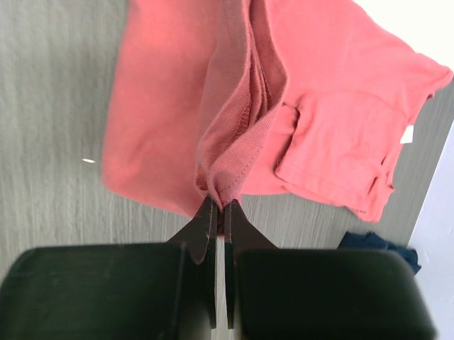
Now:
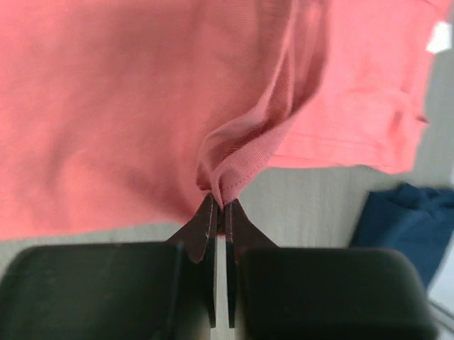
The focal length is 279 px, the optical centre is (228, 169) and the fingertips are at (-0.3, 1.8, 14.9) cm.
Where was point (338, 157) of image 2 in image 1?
[332, 196]
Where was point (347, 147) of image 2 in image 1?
[339, 191]
